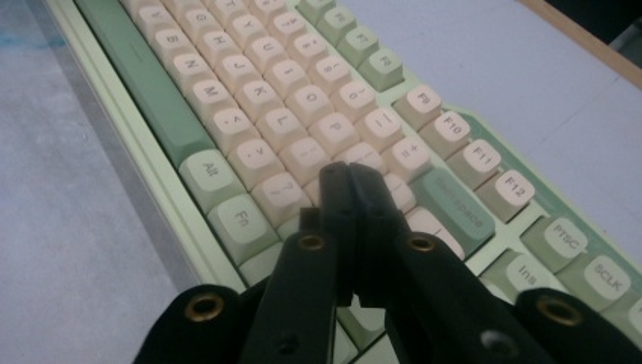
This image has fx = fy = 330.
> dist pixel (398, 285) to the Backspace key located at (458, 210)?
Roughly 0.072 meters in a straight line.
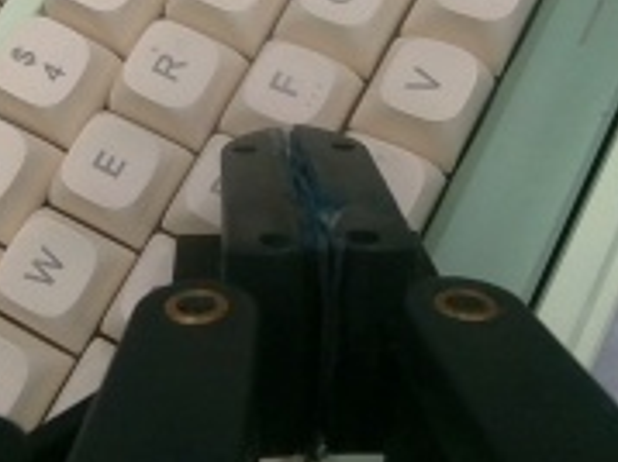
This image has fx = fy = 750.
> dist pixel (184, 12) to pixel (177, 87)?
Roughly 0.014 meters in a straight line.
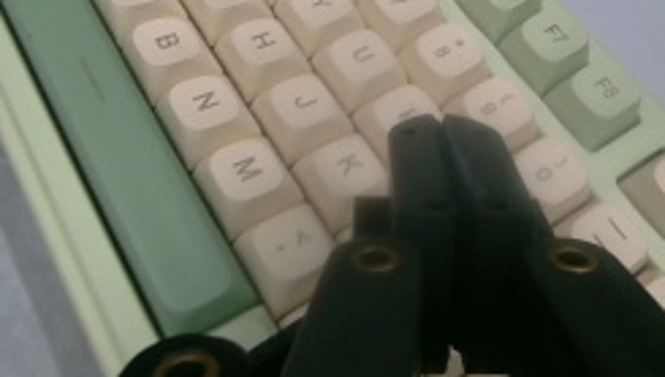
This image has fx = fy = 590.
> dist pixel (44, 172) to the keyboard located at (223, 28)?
Roughly 0.050 meters in a straight line.
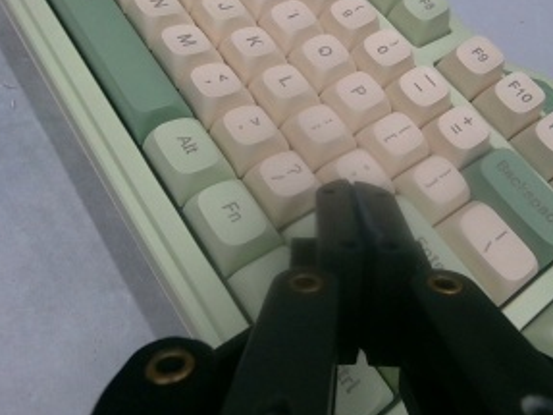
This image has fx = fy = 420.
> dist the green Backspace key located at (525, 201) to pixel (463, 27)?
Roughly 0.080 meters in a straight line.
